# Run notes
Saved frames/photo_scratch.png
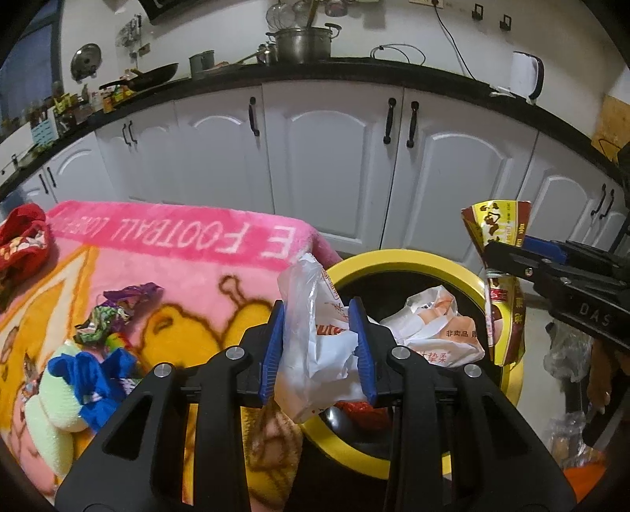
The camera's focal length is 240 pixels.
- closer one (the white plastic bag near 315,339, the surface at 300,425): the white plastic bag near 315,339
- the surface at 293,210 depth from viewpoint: 84 cm
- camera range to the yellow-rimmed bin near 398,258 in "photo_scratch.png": 30 cm
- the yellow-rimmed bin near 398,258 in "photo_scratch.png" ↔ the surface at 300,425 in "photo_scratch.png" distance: 23 cm
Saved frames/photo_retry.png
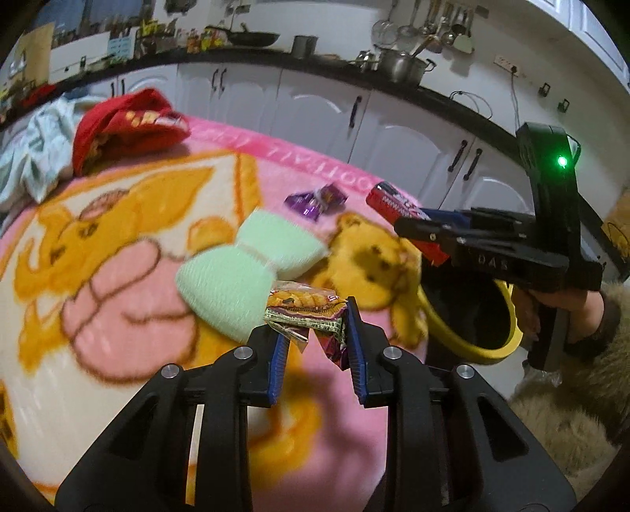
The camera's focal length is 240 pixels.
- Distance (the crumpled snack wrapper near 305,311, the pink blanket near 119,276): 19 cm
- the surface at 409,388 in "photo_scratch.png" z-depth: 6 cm
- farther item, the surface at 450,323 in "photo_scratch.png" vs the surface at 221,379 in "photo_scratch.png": the surface at 450,323 in "photo_scratch.png"
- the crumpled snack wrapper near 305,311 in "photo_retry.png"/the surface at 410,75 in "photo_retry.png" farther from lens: the surface at 410,75 in "photo_retry.png"
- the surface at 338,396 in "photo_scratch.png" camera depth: 9 cm
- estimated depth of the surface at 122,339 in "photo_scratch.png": 14 cm
